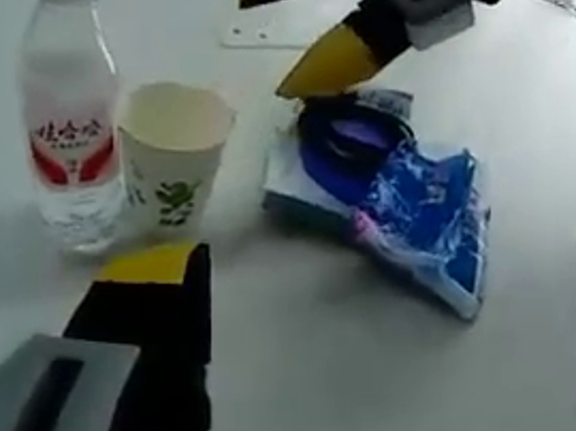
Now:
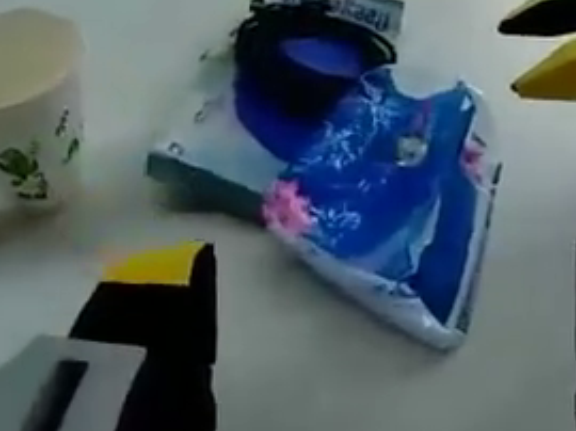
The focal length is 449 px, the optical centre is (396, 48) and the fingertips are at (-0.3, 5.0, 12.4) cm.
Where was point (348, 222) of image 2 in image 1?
[407, 233]
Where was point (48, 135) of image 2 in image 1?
[208, 174]
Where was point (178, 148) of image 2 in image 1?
[283, 188]
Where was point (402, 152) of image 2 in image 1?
[430, 194]
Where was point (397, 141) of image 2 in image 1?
[426, 187]
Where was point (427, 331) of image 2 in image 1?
[460, 299]
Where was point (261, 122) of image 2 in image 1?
[328, 176]
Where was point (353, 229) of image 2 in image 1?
[406, 239]
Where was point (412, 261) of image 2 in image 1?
[451, 250]
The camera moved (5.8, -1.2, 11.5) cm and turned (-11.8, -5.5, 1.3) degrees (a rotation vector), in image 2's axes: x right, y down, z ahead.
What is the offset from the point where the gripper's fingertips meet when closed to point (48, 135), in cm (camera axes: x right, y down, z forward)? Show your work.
Same point in image 1: (208, 174)
Lens distortion: too large to triangulate
Depth by eye ≈ 13.8 cm
Right of the camera ≈ -14.0 cm
Down from the camera ≈ 3.5 cm
Offset = (right, down, depth) - fingertips = (-14.0, 3.5, 13.8) - (-0.3, 5.0, 12.4) = (-13.7, -1.5, 1.4) cm
Between the fingers? no
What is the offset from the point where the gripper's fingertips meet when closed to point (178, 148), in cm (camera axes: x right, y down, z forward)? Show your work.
Same point in image 1: (283, 188)
Lens distortion: too large to triangulate
Depth by eye ≈ 20.1 cm
Right of the camera ≈ -10.9 cm
Down from the camera ≈ 5.0 cm
Offset = (right, down, depth) - fingertips = (-10.9, 5.0, 20.1) - (-0.3, 5.0, 12.4) = (-10.6, 0.0, 7.7) cm
Between the fingers? no
